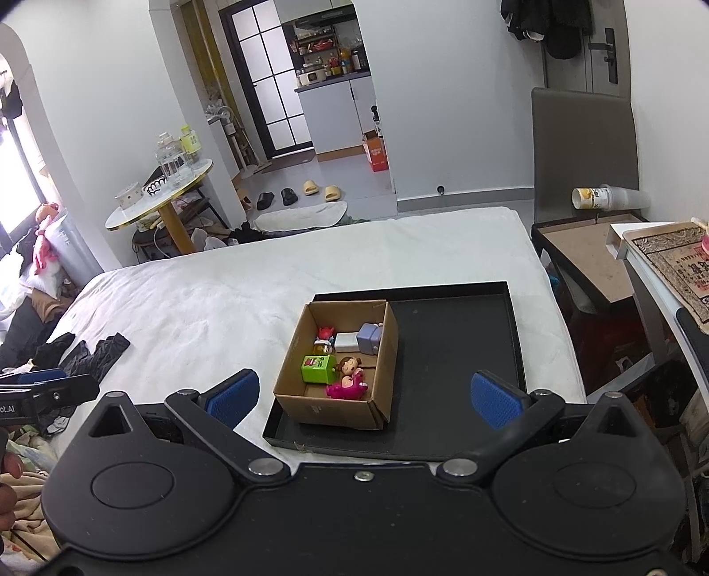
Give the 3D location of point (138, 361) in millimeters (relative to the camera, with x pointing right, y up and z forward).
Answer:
(-560, -167, 668)

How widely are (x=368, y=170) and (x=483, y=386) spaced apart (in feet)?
7.652

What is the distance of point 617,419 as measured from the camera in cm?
6.7

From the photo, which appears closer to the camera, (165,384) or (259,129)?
(165,384)

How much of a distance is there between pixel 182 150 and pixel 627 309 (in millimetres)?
1308

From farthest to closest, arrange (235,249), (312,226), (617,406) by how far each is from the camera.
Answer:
(312,226), (235,249), (617,406)

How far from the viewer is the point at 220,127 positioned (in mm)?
2485

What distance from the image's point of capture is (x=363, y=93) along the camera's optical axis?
2.213m

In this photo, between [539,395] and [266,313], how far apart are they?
0.664 m

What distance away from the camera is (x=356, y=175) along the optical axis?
2.235 meters

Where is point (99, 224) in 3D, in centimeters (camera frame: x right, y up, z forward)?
(-139.9, 37.1, 130.1)

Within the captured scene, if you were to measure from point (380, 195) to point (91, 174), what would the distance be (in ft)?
5.536

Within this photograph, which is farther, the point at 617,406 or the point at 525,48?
the point at 525,48

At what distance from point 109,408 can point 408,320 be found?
1.760ft

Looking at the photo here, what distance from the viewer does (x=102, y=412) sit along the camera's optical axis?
2.58 inches

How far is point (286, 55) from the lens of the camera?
7.765ft

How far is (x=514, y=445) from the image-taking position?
0.062 meters

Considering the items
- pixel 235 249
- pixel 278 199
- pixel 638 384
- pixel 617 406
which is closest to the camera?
pixel 617 406

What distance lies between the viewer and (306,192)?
2.137 meters

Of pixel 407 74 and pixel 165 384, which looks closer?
pixel 165 384

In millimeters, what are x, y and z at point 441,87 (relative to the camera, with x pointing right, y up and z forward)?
(358, 966, 1289)

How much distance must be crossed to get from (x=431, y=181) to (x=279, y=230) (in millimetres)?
889

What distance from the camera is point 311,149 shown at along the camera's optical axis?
9.728 ft
